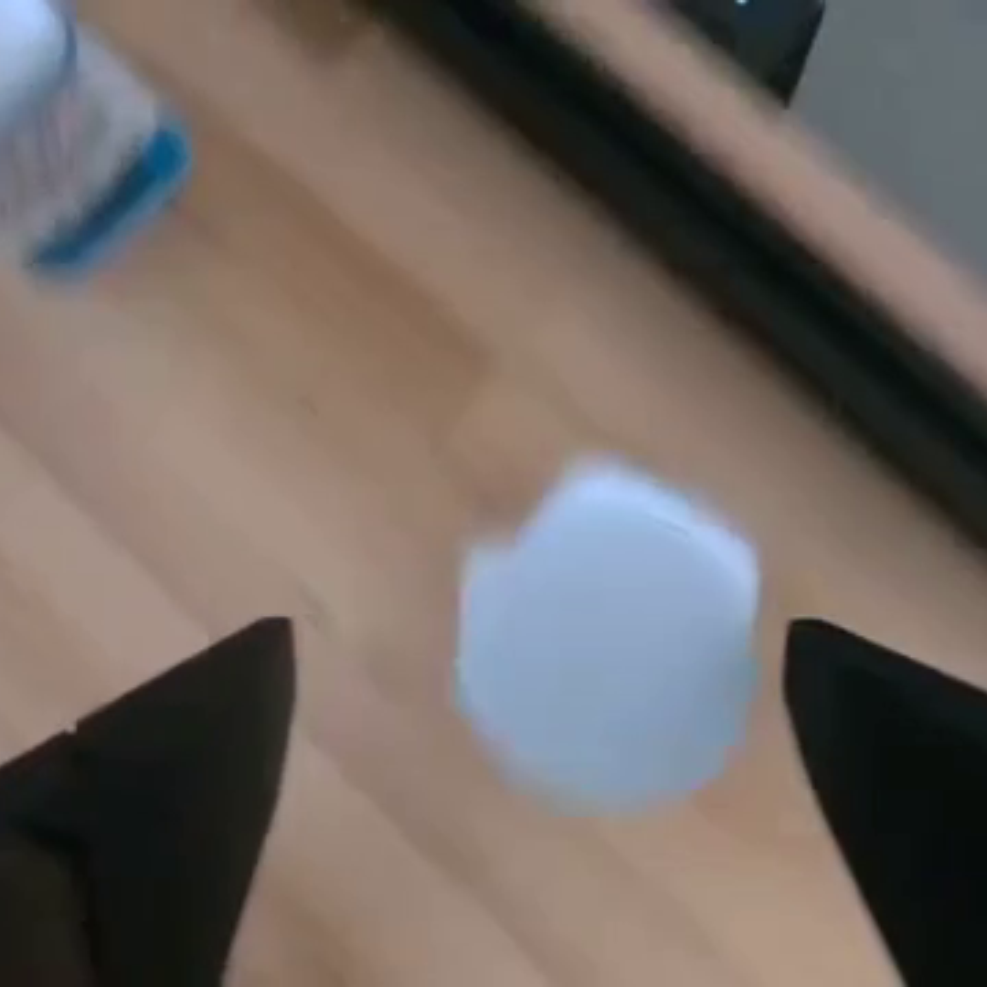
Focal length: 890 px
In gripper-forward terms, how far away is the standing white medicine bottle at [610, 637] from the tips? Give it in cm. ~0.7cm
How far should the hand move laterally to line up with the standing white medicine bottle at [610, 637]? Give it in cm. 0.8cm right
